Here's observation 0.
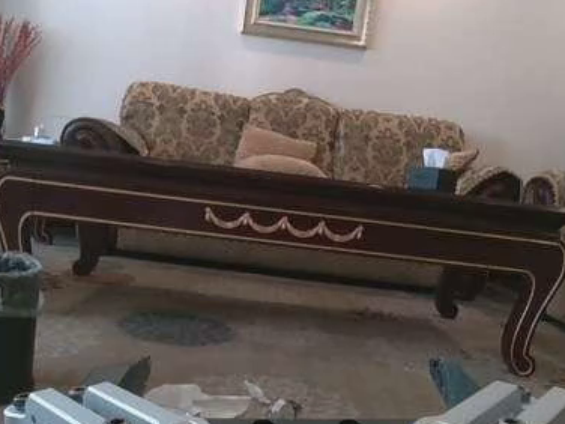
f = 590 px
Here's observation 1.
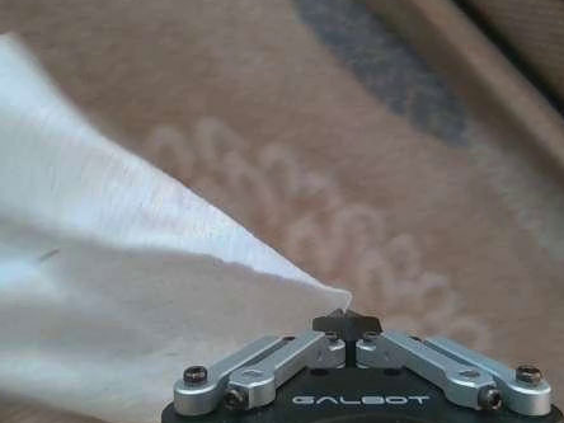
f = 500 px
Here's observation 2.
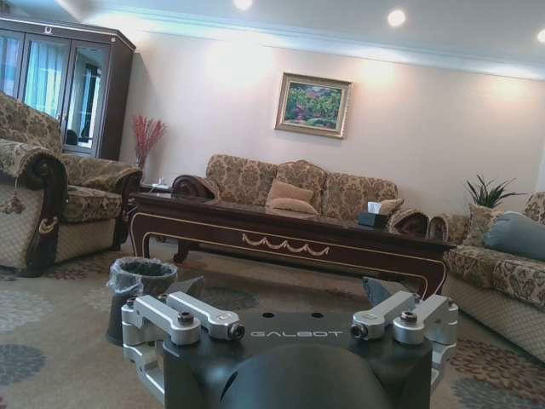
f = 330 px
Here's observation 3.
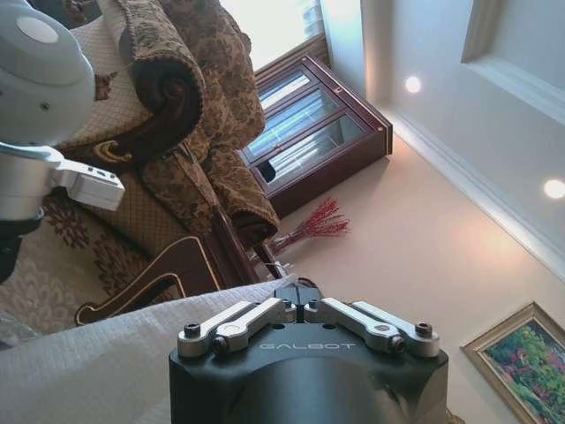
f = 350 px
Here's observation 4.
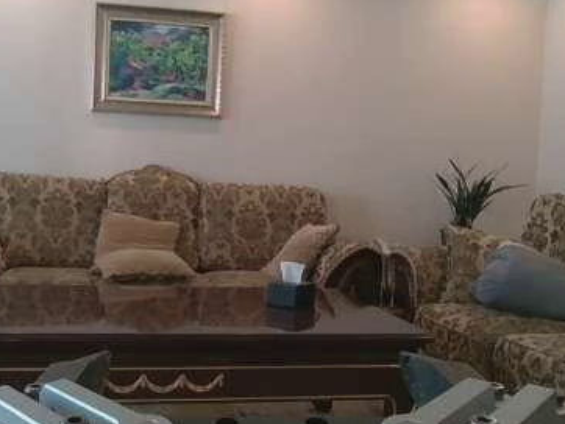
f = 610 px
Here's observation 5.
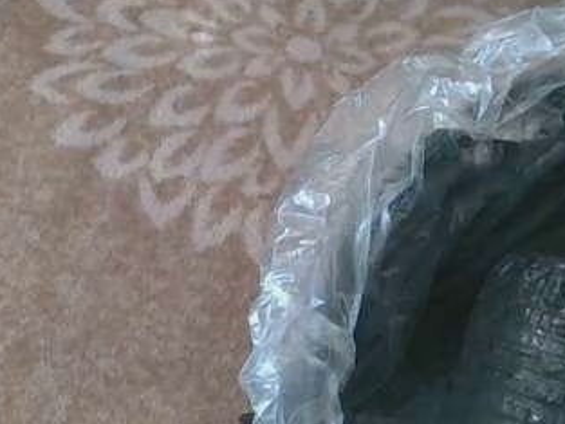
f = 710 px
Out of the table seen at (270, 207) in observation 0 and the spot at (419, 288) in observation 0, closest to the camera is the table seen at (270, 207) in observation 0.
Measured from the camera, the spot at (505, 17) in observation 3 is 2.35 metres away.
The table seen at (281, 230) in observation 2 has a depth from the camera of 1.76 metres.
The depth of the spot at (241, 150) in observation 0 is 3.44 metres.
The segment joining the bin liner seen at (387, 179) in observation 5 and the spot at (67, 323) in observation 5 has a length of 0.35 metres.
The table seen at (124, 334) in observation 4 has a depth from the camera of 1.65 metres.
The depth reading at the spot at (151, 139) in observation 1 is 0.32 metres.
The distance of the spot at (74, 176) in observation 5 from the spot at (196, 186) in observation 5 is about 0.09 metres.
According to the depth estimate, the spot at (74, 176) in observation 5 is 0.53 metres from the camera.
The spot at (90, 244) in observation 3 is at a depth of 1.29 metres.
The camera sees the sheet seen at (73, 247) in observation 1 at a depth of 0.22 metres.
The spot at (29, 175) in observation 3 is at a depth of 0.27 metres.
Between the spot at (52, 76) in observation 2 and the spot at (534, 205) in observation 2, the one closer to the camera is the spot at (534, 205) in observation 2.
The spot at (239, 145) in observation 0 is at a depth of 3.48 metres.
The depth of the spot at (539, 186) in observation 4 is 4.37 metres.
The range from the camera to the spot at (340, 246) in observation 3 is 3.25 metres.
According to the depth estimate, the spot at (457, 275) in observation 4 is 2.77 metres from the camera.
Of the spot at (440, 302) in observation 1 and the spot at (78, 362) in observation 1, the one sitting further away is the spot at (440, 302) in observation 1.
